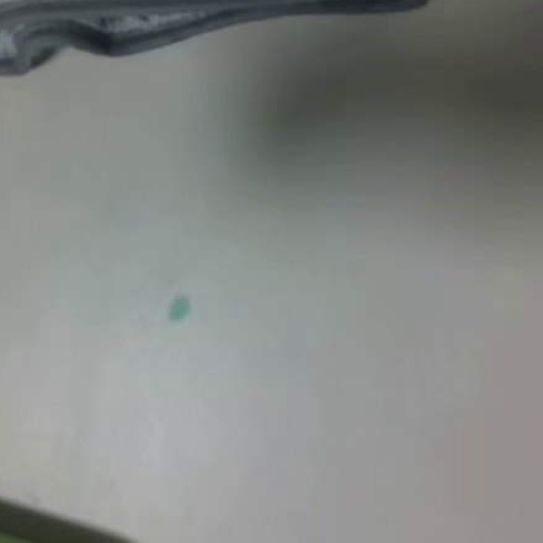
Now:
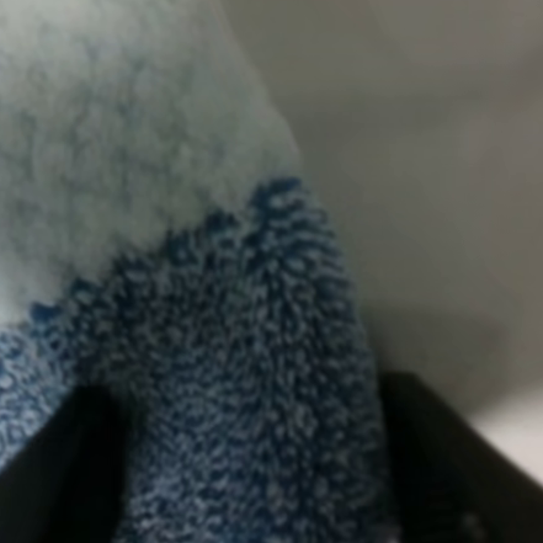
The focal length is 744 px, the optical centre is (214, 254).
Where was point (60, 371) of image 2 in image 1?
out of view
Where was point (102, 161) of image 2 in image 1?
out of view
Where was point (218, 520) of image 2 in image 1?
out of view
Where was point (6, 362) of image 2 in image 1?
out of view
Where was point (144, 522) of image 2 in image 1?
out of view
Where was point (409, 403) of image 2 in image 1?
on the gripper
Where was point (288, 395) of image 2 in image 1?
out of view
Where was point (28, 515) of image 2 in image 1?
on the gripper
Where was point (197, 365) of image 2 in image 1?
out of view
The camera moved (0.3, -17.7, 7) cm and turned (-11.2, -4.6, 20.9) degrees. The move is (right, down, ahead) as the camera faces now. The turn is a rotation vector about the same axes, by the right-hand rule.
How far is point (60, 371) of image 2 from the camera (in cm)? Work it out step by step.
In image 1: out of view, so can't triangulate
Depth by eye ≈ 11.2 cm
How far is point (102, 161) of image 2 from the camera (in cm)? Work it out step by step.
In image 1: out of view, so can't triangulate
Depth by eye ≈ 10.2 cm
